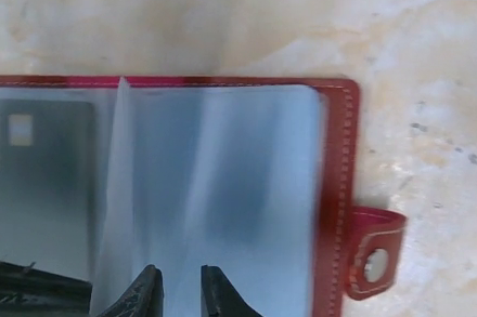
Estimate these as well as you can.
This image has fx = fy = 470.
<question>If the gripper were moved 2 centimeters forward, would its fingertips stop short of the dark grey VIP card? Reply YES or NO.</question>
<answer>YES</answer>
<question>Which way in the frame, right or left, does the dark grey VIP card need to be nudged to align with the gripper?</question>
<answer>right</answer>
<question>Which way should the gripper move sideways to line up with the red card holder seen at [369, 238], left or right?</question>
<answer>right</answer>
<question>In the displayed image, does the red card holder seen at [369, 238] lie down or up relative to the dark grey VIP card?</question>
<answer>down</answer>
